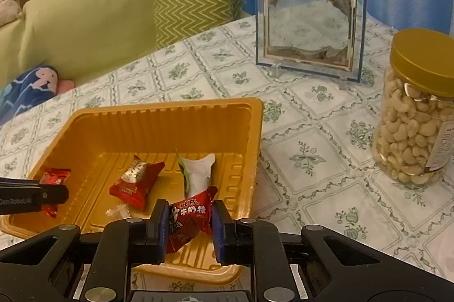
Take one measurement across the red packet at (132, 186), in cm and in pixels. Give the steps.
True size ~ 5.3 cm
Edge pixels: (125, 202), (144, 161)
Size in the image = sqrt((144 - 125)**2 + (202 - 161)**2) = 45 px
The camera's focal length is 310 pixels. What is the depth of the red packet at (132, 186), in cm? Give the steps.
Distance = focal length * true size / size in the image = 310 * 5.3 / 45 = 36.5 cm
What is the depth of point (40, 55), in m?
1.274
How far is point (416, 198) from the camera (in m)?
0.246
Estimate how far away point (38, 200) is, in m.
0.210
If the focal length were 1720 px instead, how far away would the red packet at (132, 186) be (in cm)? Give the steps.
Distance = focal length * true size / size in the image = 1720 * 5.3 / 45 = 202.6 cm
